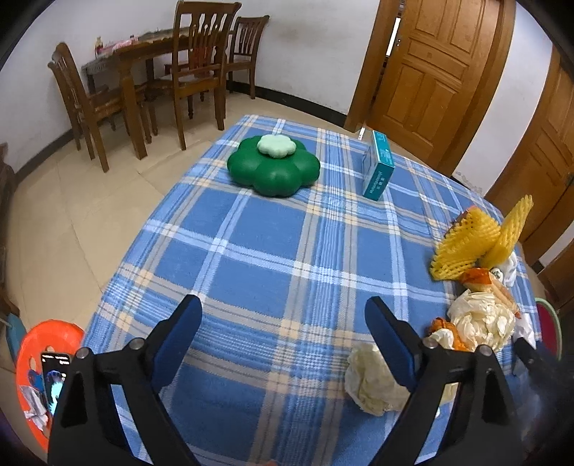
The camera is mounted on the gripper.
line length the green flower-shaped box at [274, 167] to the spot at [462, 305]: 20.9 centimetres
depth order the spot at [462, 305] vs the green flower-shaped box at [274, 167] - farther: the green flower-shaped box at [274, 167]
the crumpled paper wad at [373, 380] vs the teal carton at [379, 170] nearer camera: the crumpled paper wad
